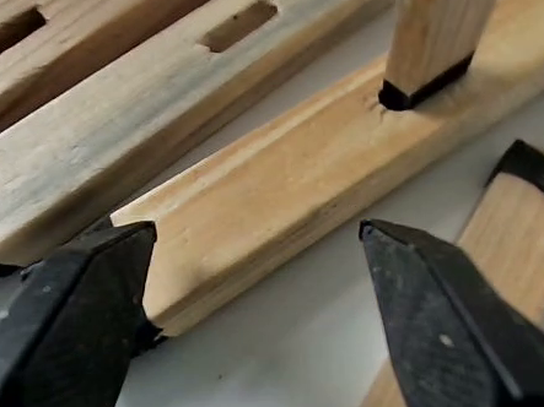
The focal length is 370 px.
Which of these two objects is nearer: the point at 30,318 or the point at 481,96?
the point at 30,318

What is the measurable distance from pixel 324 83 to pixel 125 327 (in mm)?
119

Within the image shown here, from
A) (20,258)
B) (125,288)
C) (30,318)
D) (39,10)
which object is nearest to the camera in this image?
(30,318)

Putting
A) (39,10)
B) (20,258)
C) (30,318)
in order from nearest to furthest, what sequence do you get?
1. (30,318)
2. (20,258)
3. (39,10)

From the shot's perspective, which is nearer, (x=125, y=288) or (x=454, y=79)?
(x=125, y=288)

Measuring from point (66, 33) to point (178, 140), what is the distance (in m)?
0.061

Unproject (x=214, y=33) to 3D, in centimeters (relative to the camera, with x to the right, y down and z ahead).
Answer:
(-2.3, -6.7, 14.8)

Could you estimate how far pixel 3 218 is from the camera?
11.8cm

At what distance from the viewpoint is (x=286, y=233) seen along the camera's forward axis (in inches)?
4.50

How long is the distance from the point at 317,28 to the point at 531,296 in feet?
0.387

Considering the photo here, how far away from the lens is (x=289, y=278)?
0.432 feet

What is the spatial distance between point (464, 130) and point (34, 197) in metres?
0.146

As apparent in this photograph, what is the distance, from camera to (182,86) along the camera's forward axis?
0.445ft

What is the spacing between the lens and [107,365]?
0.074 m

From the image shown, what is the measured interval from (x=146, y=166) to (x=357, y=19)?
0.105 meters

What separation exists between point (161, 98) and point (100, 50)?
0.038m

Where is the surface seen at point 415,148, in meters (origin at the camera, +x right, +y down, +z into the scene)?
(0.047, -0.018, 0.123)

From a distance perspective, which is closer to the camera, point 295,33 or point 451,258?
point 451,258

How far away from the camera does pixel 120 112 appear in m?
0.132

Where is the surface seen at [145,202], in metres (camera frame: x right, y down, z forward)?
(-0.042, 0.000, 0.123)

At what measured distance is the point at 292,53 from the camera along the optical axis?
0.479 feet

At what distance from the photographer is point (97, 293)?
6.8cm

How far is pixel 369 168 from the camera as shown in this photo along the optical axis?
0.120 metres
